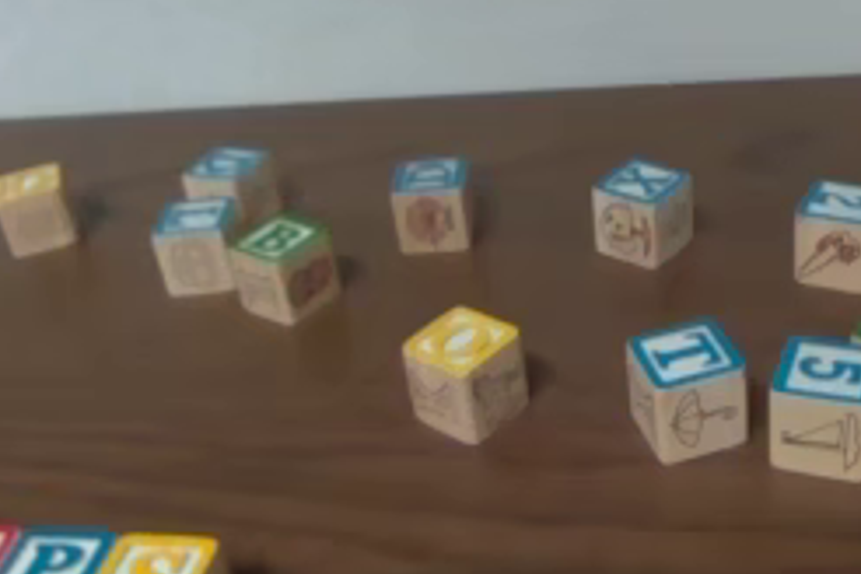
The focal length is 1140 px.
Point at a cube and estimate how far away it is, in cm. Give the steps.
Position in the image: (467, 351)
Edge pixels: (458, 309), (472, 441)
Apparent size = √((472 − 458)² + (441 − 309)²) = 133 px
Real size ≈ 4.5 cm
Depth = focal length × real size / apparent size = 1140 × 4.5 / 133 = 38.6 cm
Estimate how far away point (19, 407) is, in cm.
42.5
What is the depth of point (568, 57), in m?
0.624
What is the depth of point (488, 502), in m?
0.355
